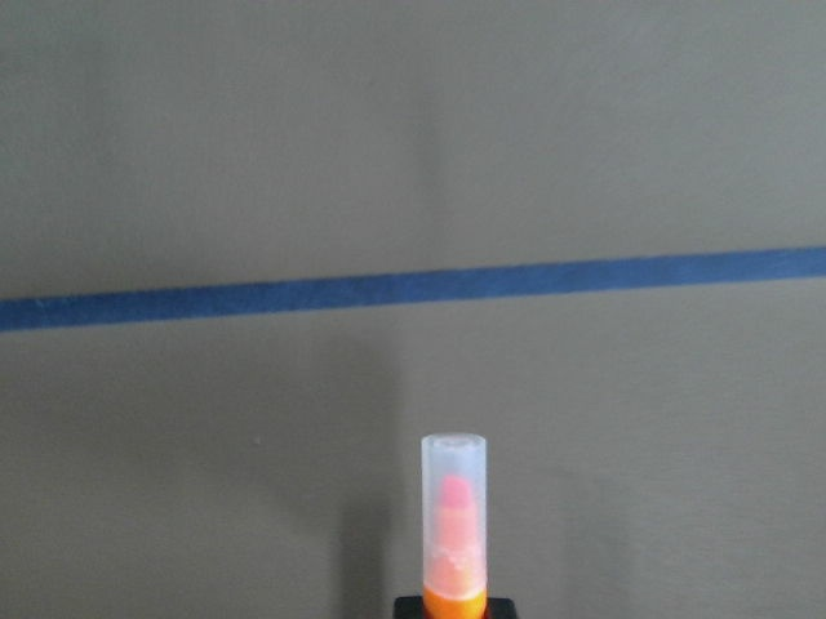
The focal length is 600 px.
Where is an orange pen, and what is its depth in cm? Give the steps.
Location: (452, 457)
Edge pixels: (423, 526), (484, 526)
Apparent size = 484 − 423 = 61 px
True size ≈ 1.6 cm
Distance = focal length × true size ÷ apparent size = 600 × 1.6 ÷ 61 = 15.7 cm
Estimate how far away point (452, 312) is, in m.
0.193
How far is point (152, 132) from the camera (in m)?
0.189
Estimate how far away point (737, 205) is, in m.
0.196
